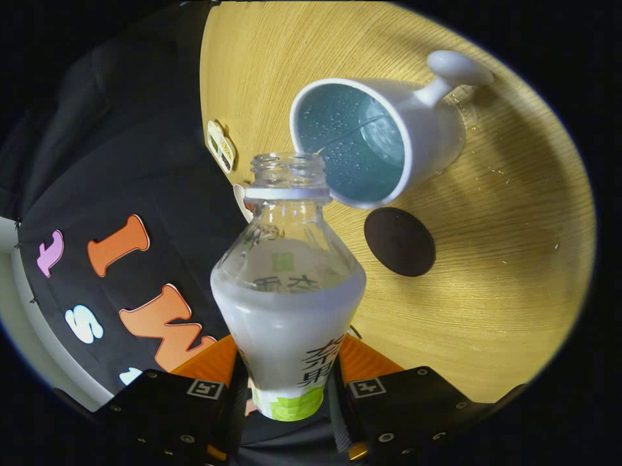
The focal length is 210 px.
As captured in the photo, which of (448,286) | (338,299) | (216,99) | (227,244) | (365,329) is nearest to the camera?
(338,299)

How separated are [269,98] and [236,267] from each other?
0.34 metres

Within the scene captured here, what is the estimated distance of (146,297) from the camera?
1.758 feet

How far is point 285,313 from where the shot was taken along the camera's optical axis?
6.9cm

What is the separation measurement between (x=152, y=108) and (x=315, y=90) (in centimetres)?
102.5

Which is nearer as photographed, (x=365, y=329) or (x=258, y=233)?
(x=258, y=233)

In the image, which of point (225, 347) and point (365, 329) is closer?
point (225, 347)

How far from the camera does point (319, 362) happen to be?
0.09 m

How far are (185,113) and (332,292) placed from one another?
1111 mm

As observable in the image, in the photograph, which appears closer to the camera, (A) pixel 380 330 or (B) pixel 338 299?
(B) pixel 338 299

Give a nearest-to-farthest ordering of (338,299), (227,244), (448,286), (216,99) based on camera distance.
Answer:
(338,299) < (448,286) < (216,99) < (227,244)

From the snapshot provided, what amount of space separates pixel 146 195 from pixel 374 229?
793 mm

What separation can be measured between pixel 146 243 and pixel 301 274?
0.76 m

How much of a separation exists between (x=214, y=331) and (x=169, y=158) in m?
0.78

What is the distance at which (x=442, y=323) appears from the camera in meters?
0.28

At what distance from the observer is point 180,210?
0.65m

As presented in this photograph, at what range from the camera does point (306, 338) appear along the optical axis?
0.07 metres

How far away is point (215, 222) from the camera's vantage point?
2.225 ft

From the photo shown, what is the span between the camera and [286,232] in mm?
85

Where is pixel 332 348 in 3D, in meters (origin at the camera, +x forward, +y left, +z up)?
(0.086, -0.011, -0.062)

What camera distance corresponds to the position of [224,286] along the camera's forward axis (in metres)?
0.08

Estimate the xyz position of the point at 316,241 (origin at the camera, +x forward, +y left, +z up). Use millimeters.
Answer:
(87, -2, -4)

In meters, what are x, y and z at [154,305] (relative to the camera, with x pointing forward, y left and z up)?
(0.539, 0.527, -0.281)
